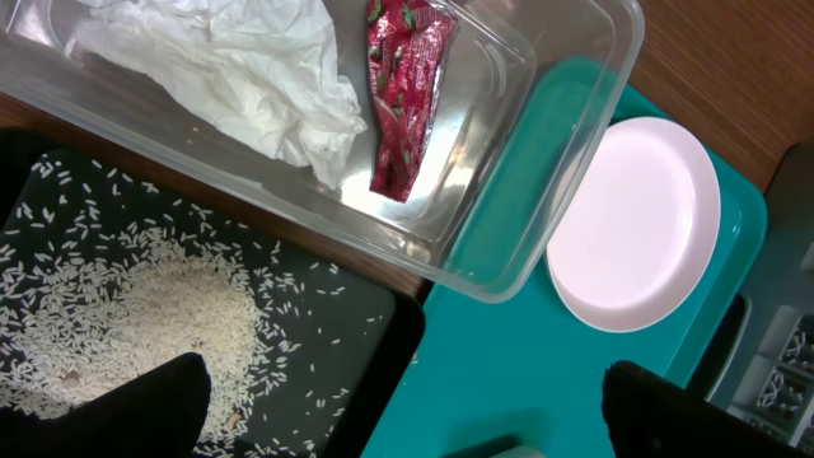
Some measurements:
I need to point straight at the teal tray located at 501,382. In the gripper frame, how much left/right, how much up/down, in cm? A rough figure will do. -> Right by 8 cm, down by 21 cm
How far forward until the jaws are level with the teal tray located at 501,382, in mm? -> 197 mm
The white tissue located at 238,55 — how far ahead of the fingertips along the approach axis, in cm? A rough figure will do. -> 18 cm
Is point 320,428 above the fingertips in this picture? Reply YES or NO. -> NO
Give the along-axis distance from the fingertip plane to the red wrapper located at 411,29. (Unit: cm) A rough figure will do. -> 21 cm
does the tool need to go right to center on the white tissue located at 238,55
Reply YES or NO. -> NO
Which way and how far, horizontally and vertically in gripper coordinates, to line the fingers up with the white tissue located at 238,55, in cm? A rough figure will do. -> Left by 10 cm, up by 6 cm
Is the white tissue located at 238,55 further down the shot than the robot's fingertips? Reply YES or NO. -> NO
